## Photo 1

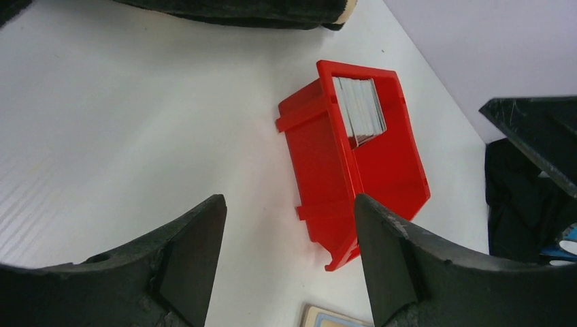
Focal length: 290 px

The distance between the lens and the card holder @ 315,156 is 27 centimeters.
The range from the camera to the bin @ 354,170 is 24 centimeters.
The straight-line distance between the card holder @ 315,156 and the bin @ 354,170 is 4 centimeters.
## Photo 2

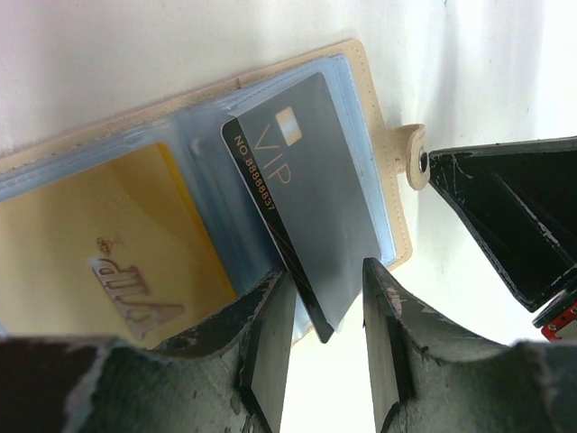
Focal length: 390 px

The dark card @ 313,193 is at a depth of 14 centimeters.
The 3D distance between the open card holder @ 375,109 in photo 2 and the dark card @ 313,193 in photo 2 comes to 5 centimeters.
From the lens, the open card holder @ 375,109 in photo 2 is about 17 centimeters away.
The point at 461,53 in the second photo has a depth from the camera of 19 centimeters.
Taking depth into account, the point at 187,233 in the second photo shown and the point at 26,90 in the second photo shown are 5 centimeters apart.
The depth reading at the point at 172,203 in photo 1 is 22 centimeters.
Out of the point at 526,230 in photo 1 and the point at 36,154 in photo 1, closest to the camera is the point at 36,154 in photo 1.
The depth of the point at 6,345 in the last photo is 4 centimeters.
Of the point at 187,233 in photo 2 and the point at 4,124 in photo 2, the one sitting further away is the point at 187,233 in photo 2.
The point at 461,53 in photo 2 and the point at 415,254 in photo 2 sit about 11 centimeters from each other.
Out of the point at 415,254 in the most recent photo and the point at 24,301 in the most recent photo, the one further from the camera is the point at 415,254 in the most recent photo.
